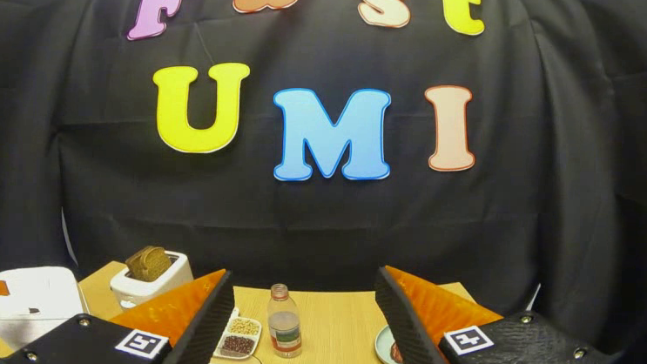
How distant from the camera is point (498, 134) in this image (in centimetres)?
82.3

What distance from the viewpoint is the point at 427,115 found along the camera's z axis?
2.725ft

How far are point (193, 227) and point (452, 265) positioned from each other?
0.876 meters

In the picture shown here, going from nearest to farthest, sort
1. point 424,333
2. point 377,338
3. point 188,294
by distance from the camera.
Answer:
1. point 424,333
2. point 188,294
3. point 377,338

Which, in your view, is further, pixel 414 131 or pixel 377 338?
pixel 414 131

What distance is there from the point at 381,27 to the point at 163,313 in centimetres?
100.2

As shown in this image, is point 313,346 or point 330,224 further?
point 330,224

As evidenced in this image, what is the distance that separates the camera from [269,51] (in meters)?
0.797

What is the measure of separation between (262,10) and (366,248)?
3.170 feet

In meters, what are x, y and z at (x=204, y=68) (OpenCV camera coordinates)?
(-0.384, -0.412, 0.783)

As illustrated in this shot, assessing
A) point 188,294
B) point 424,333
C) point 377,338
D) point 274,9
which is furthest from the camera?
point 274,9

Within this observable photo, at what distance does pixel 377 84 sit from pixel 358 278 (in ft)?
2.332

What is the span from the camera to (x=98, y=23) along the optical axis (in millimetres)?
593

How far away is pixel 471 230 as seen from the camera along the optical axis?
0.842 m

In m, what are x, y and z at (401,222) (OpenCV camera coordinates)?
(0.247, 0.148, 0.859)

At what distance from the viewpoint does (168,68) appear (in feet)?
2.475

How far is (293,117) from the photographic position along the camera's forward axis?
826mm

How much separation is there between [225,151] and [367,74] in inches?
20.60

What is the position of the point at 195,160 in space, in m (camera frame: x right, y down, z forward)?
(-0.403, -0.070, 0.822)

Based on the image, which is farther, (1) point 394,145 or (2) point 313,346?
(1) point 394,145

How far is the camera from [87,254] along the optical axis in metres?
0.755

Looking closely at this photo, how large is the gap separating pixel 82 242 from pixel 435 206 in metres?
1.268

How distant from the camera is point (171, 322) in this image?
0.086 meters
